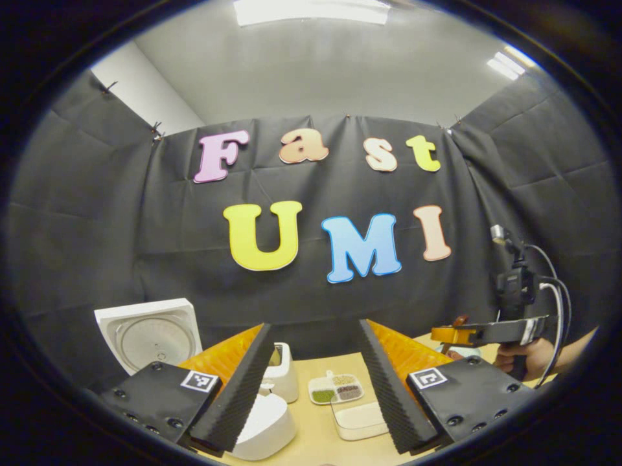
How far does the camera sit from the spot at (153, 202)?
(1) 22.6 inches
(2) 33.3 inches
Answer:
2
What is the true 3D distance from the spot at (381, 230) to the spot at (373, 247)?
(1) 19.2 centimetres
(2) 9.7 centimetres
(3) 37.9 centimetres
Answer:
2
